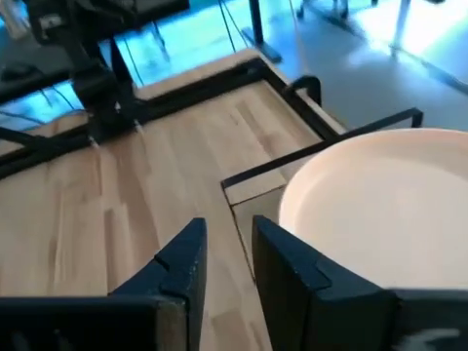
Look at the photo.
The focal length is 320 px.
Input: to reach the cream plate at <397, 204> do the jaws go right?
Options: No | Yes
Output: Yes
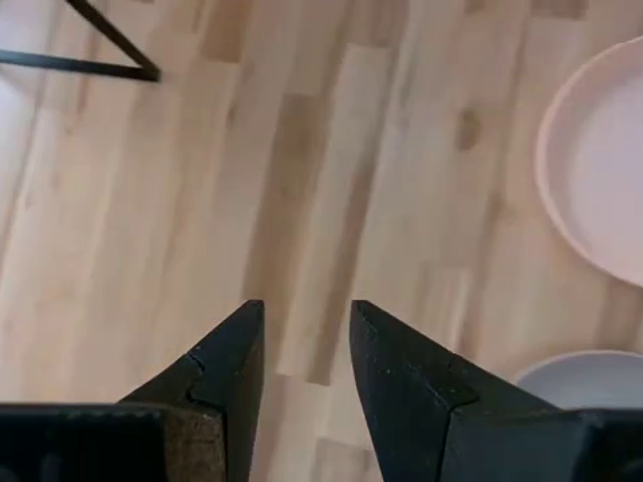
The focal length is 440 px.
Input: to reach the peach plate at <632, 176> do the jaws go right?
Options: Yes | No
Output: Yes
